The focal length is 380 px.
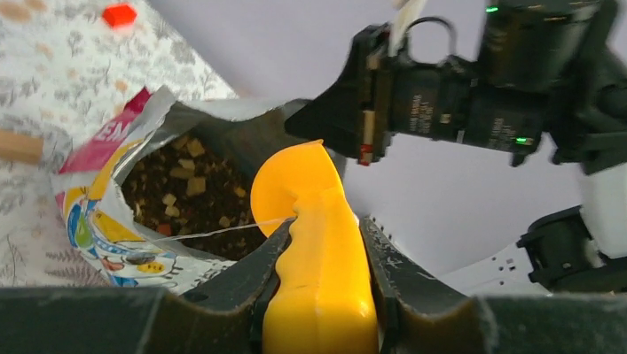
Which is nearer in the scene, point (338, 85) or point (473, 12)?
point (338, 85)

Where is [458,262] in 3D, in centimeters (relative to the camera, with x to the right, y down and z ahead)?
(35.4, 20.8, 90.5)

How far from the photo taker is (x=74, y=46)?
0.60m

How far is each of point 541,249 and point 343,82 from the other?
0.34 m

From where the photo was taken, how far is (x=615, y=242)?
1.225ft

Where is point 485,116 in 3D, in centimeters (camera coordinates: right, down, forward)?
(12.2, -4.3, 26.3)

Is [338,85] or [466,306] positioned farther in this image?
[338,85]

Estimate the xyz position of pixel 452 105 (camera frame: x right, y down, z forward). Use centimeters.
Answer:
(10.1, -5.2, 27.0)

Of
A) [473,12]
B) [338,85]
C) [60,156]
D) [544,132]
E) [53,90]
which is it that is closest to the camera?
[544,132]

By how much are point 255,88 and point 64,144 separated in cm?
40.8

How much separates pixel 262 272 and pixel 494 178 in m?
0.78

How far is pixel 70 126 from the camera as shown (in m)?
0.53

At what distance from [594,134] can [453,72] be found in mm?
103

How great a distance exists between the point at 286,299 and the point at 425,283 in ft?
0.10

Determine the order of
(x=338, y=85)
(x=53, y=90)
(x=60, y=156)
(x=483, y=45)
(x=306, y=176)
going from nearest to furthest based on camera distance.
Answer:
(x=306, y=176), (x=483, y=45), (x=338, y=85), (x=60, y=156), (x=53, y=90)

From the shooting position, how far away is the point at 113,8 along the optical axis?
668 millimetres

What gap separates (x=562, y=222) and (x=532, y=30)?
339 mm

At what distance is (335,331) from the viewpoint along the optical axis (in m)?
0.07

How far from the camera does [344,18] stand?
704 mm

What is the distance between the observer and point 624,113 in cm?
24.1

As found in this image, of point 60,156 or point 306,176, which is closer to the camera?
point 306,176

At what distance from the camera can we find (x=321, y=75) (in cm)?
77.6

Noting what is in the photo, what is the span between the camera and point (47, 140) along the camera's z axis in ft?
1.65
